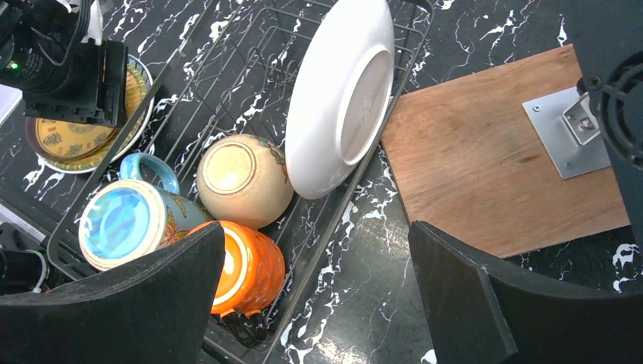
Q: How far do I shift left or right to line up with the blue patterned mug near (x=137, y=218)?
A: To be in line with the blue patterned mug near (x=137, y=218), the fingertips should slide 15.8 cm left.
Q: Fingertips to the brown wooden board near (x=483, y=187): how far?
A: Measured from the fingertips, the brown wooden board is 28.5 cm away.
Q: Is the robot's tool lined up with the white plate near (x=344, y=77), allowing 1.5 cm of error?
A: No
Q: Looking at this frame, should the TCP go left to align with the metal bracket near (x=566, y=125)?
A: No
